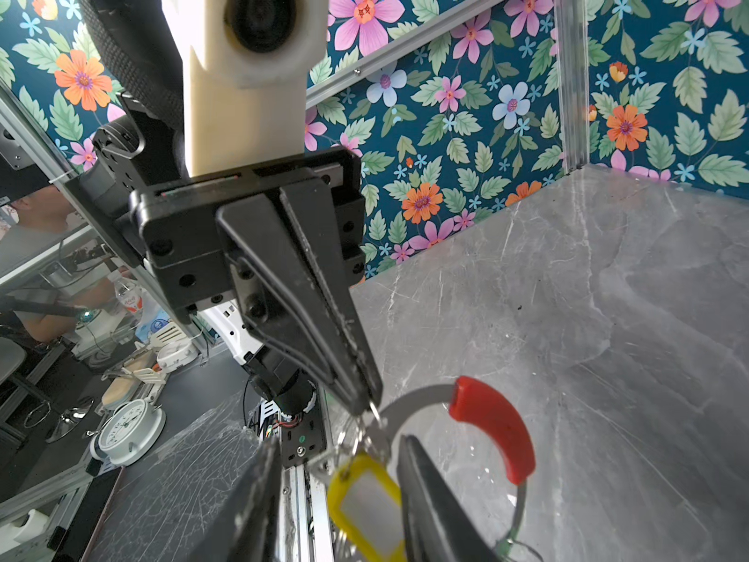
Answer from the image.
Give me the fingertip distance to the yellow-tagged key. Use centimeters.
roughly 1.6 cm

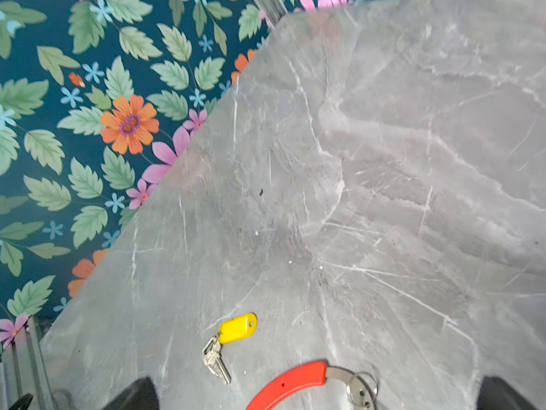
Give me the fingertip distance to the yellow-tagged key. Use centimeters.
roughly 25.8 cm

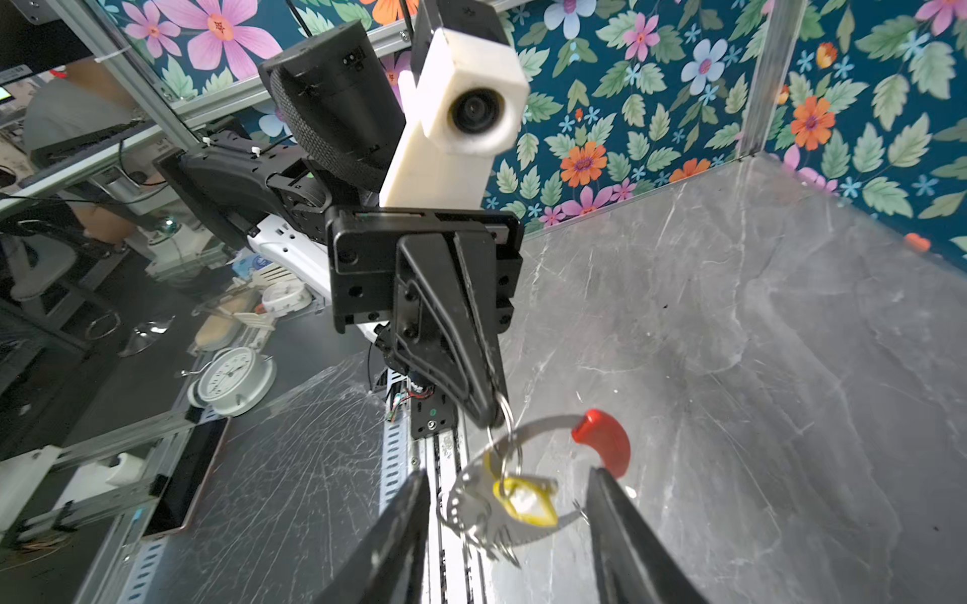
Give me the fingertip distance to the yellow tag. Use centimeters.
roughly 3.1 cm

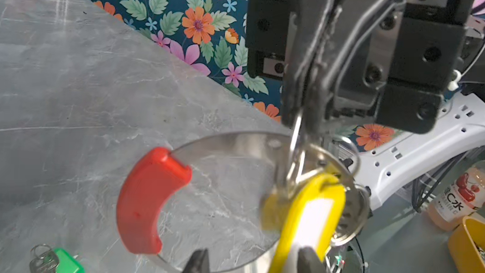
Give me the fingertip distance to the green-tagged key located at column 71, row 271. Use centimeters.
roughly 34.2 cm

